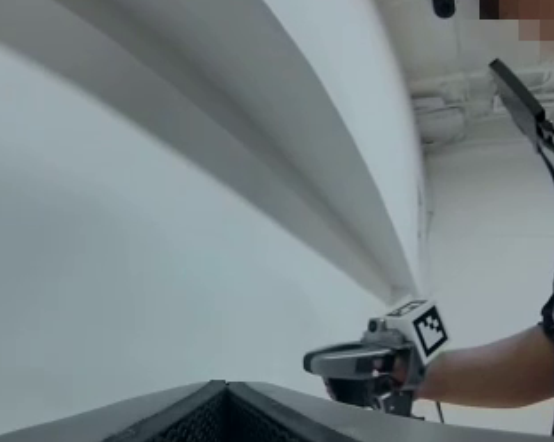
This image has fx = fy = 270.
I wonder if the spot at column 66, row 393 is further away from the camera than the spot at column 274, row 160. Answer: No.
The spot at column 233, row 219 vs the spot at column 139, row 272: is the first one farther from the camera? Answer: Yes.
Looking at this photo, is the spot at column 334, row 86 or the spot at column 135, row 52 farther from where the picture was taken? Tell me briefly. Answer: The spot at column 334, row 86, by depth.
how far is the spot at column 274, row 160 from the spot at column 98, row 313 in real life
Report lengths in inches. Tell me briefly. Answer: About 19.9 inches.
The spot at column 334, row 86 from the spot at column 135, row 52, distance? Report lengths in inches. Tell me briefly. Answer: 13.9 inches
